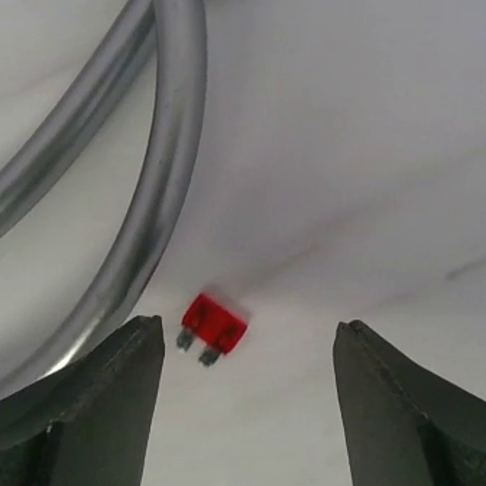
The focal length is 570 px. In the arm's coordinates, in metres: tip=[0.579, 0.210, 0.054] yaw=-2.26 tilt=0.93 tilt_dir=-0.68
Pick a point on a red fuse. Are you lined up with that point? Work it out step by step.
Red fuse: at (207, 323)
Going straight down, the gripper lands at: (242, 325)
Gap right in the image ≈ -0.011 m
Gap up in the image ≈ 0.001 m
Image right, in the arm's axes = (cos(yaw), sin(yaw)) = (cos(-2.26), sin(-2.26)) = (-0.636, -0.772)
Image up, in the arm's axes = (-sin(yaw), cos(yaw)) = (0.772, -0.636)
Move = gap right * image right + gap up * image up = -0.011 * (-0.636, -0.772) + 0.001 * (0.772, -0.636) = (0.008, 0.008) m
Goal = tip + move = (0.579, 0.210) + (0.008, 0.008) = (0.587, 0.218) m
Length of the move = sqrt(0.008^2 + 0.008^2) = 0.011 m
Lined up (within 0.02 m)? 0.011 < 0.02, so yes
